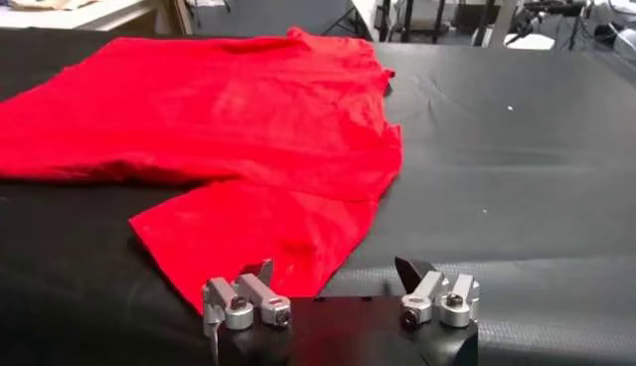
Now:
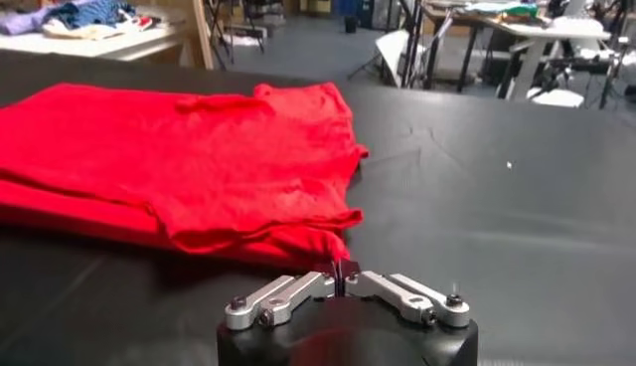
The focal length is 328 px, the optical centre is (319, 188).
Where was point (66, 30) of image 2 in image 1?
[34, 1]
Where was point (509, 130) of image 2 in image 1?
[502, 75]
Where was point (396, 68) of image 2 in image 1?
[372, 21]
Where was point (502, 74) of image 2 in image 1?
[477, 21]
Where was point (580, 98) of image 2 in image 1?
[552, 41]
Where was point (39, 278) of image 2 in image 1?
[122, 235]
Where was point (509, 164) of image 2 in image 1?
[506, 106]
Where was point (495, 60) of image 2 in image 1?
[468, 7]
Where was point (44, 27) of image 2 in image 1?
out of view
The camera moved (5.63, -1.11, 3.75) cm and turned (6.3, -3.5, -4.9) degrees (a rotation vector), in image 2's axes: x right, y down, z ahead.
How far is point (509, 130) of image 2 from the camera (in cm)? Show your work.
In image 1: (502, 75)
Lens distortion: small
Without the rotation = (502, 75) rotated by (-6.3, 3.5, 4.9) degrees = (531, 127)
Disparity in x = 531 - 509 = 22 px
Pixels from centre = 531 - 319 = 212 px
Depth = (focal length · move right - pixels from centre · move ahead) / disparity = (328 · 5.63 - 212 · 3.75) / 22 = (1846.64 - 795) / 22 = 1051.64 / 22 = 47.8 cm
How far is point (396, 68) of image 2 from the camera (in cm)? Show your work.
In image 1: (372, 21)
Lens distortion: small
Without the rotation = (372, 21) rotated by (-6.3, 3.5, 4.9) degrees = (402, 68)
Disparity in x = 402 - 396 = 6 px, too small to triangulate
Depth by eye ≈ 306.6 cm
